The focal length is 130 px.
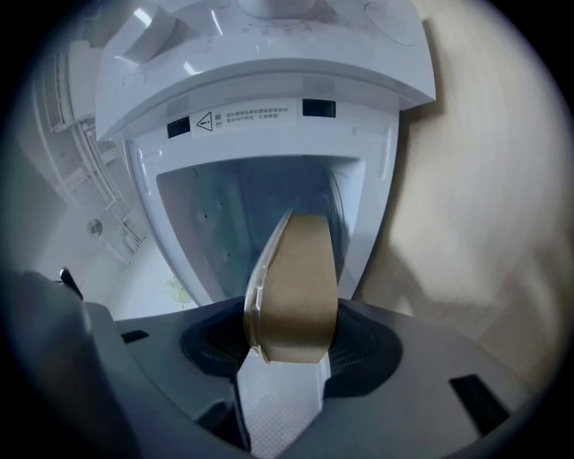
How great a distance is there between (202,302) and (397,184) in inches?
11.76

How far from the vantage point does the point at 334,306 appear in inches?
2.66

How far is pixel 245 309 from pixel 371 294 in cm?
16.8

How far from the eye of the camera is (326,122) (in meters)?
0.078

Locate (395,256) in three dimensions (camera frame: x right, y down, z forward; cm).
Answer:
(10.9, 2.6, 11.8)

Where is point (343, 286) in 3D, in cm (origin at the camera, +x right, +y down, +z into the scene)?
(7.1, 7.3, 16.8)

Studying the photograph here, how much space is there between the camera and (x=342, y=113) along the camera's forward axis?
74 millimetres

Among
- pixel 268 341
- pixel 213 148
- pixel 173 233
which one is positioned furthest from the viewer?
pixel 173 233

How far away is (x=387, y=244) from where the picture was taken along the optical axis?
5.19 inches

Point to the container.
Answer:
(300, 288)

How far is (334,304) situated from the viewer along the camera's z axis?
0.068m

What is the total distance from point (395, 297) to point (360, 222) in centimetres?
9.0

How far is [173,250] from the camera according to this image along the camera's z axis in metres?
0.127

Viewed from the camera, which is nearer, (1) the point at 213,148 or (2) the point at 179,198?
(1) the point at 213,148

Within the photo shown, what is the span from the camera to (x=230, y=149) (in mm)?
85

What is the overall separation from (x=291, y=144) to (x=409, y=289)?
0.161 metres

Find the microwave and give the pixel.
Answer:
[268, 90]

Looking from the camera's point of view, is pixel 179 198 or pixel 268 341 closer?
pixel 268 341

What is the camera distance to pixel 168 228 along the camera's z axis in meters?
0.114
